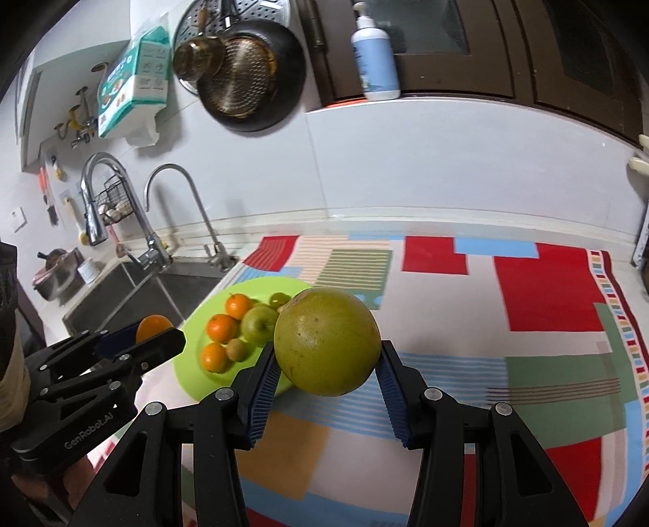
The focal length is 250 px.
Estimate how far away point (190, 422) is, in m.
0.062
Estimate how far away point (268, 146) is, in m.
0.412
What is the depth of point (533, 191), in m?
0.296
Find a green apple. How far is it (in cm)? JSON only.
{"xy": [258, 324], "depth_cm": 27.4}
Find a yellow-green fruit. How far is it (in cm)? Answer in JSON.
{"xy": [327, 339], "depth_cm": 8.8}
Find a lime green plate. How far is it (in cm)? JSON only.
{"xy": [199, 383], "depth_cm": 25.0}
